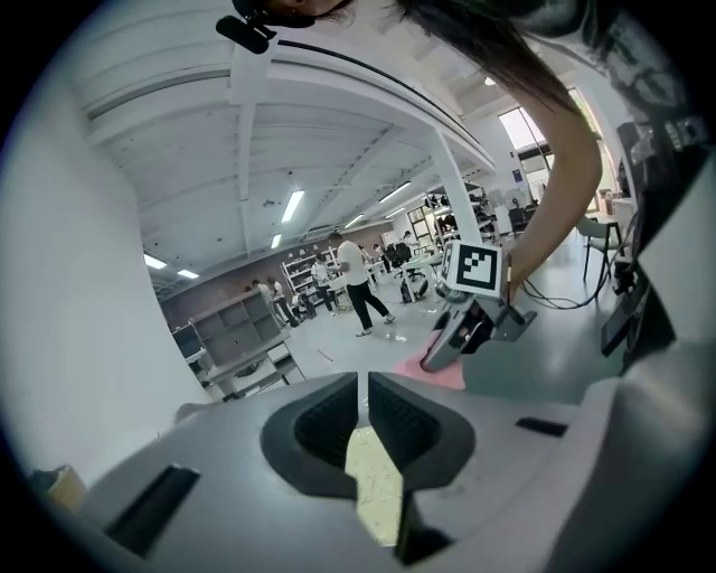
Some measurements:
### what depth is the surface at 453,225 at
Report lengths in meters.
2.957 meters

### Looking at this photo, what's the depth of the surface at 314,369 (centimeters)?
224.0 centimeters

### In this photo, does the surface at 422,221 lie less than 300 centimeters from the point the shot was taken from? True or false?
false

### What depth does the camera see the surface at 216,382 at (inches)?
49.8 inches

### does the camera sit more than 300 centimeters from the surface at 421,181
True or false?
true

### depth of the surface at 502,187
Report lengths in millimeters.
4359 millimeters

